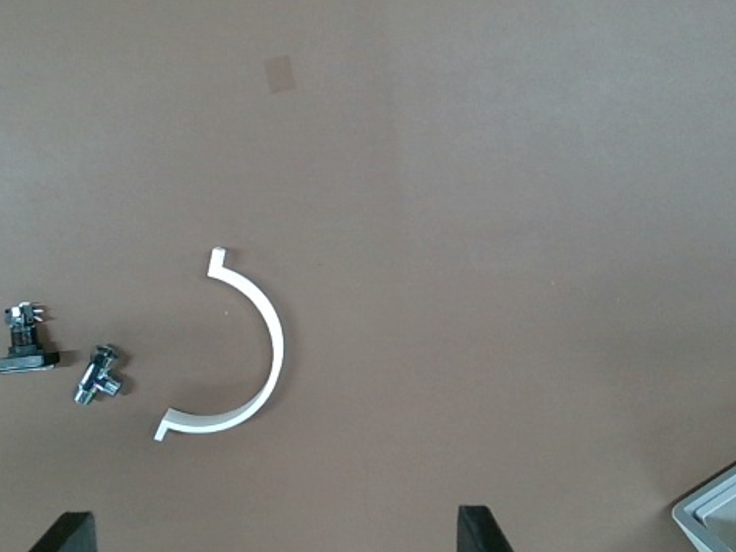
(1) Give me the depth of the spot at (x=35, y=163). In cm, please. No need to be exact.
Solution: 55 cm or so.
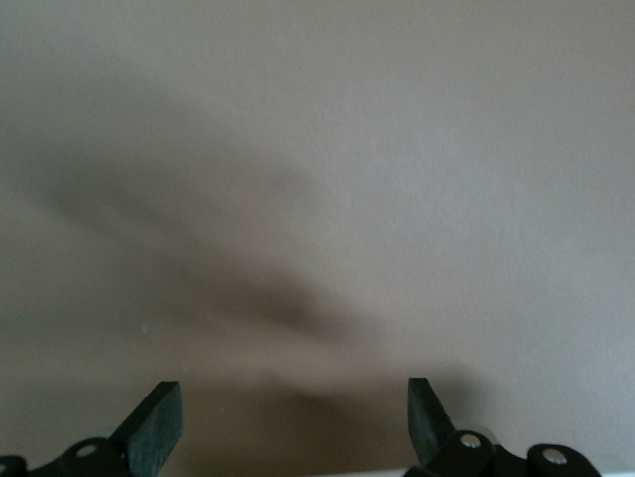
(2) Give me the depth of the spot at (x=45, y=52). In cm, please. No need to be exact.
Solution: 17 cm or so.
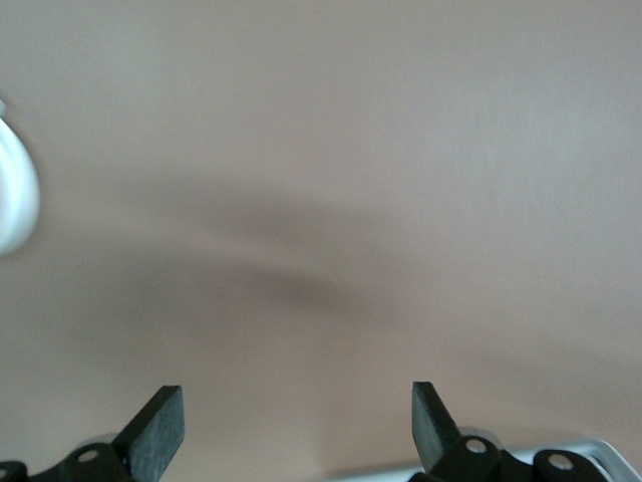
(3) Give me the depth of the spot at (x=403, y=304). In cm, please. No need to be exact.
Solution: 36 cm or so.
